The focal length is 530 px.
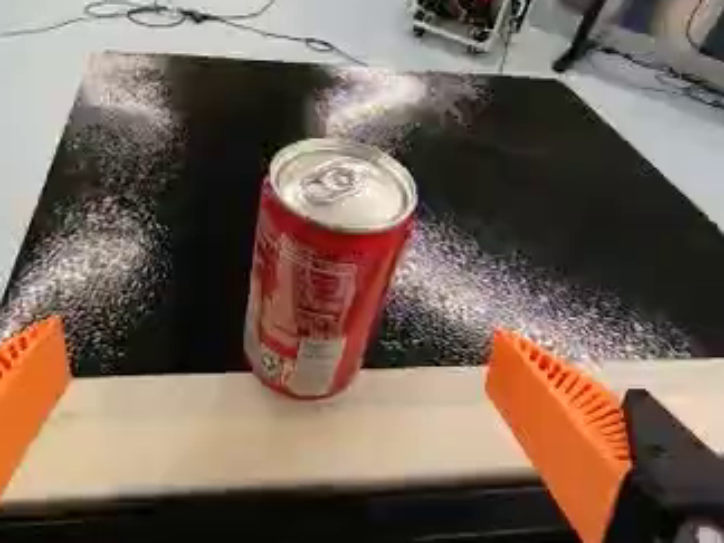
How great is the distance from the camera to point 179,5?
8.168ft

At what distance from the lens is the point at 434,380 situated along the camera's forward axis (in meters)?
0.272

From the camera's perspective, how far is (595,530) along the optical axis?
13.9 cm

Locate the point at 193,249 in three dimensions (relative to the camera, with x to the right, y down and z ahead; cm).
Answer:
(-10.0, -1.3, 30.7)

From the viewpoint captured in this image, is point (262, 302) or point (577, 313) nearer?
point (262, 302)

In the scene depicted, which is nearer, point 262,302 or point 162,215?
point 262,302

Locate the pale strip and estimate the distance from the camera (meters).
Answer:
[148, 439], 0.218 meters

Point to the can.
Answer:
[327, 275]

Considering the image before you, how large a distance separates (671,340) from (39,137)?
172.8cm

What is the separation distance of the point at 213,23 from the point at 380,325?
2556 mm

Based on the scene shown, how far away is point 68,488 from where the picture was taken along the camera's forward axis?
198 millimetres

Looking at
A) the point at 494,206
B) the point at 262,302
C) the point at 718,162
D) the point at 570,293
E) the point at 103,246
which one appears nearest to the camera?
the point at 262,302

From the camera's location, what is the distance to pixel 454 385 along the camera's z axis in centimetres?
27.3

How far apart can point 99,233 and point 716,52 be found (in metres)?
3.570

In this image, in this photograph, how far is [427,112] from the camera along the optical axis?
1.551 feet

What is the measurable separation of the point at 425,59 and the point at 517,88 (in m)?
2.302

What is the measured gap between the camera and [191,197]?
0.337m

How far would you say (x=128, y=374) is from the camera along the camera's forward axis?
0.241 m

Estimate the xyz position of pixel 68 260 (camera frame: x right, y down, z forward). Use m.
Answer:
(-0.166, -0.005, 0.283)
